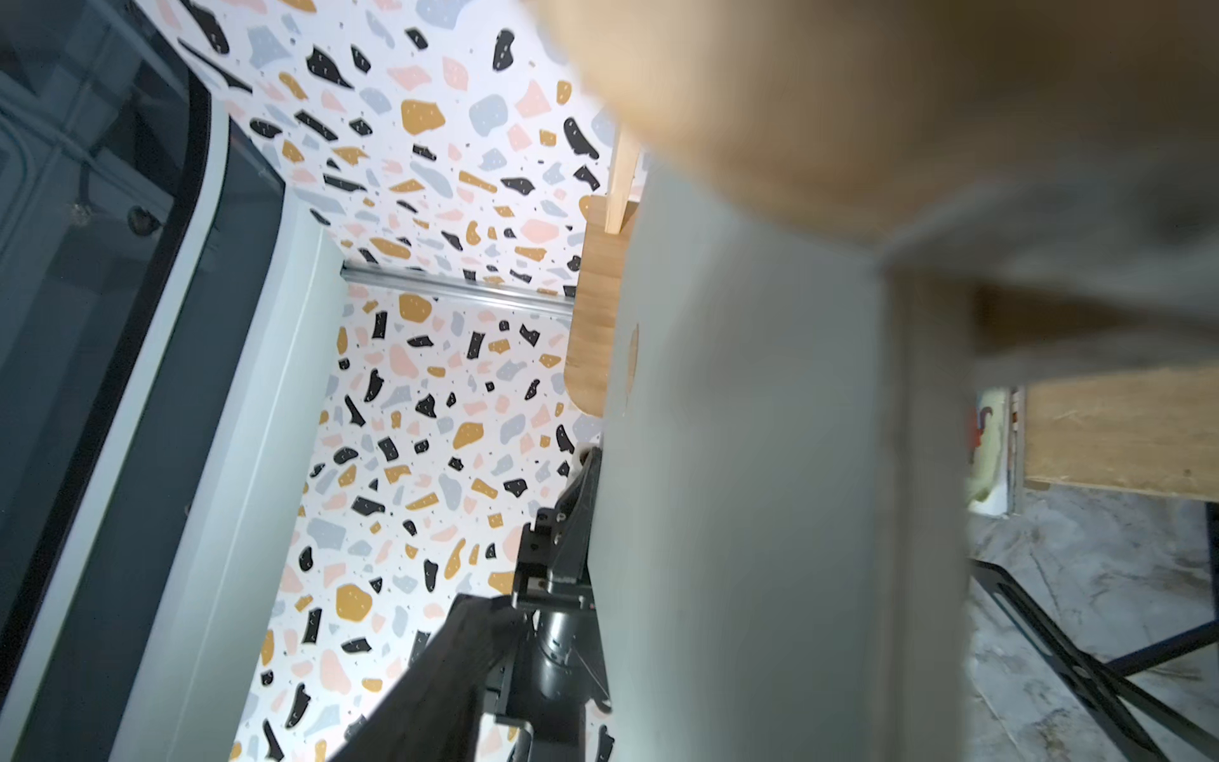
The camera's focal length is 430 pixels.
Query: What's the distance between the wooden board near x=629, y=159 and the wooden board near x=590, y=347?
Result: The estimated distance from the wooden board near x=590, y=347 to the wooden board near x=629, y=159 is 152 mm.
